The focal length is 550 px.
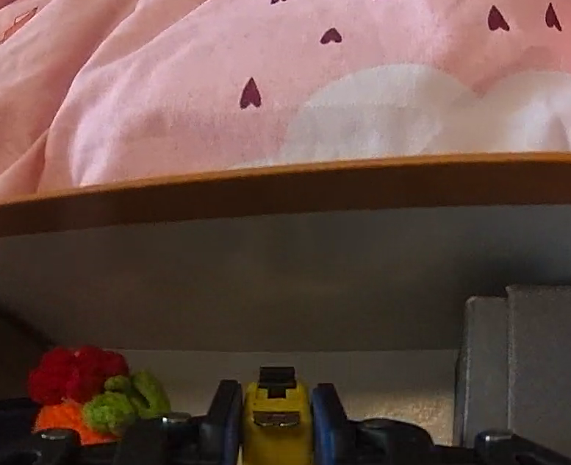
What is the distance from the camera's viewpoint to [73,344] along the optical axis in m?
0.23

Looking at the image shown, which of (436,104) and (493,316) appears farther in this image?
(436,104)

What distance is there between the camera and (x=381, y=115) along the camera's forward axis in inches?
8.62

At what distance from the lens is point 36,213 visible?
137mm

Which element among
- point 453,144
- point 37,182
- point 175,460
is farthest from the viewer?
point 37,182

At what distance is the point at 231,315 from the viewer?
0.19 meters

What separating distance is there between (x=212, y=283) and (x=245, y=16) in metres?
0.17

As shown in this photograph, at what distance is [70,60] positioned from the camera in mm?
314

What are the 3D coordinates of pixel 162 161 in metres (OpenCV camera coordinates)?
(-0.056, -0.033, 0.248)

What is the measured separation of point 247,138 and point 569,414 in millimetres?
170

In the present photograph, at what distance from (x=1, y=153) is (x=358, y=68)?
203mm

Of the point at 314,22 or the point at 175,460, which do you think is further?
the point at 314,22

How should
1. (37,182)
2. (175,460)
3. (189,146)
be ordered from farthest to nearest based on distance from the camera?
1. (37,182)
2. (189,146)
3. (175,460)

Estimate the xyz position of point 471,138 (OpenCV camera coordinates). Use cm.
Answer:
(7.5, -3.9, 21.3)

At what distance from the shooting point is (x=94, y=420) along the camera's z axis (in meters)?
0.15

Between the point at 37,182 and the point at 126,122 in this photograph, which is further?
the point at 37,182

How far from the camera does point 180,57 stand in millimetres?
265

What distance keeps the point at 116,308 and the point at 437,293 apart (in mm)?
110

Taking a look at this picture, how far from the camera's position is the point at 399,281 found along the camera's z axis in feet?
0.51

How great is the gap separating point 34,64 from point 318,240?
260 mm

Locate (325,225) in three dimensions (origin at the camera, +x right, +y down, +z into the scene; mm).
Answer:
(10, -2, 133)

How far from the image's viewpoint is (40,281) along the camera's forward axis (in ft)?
0.57
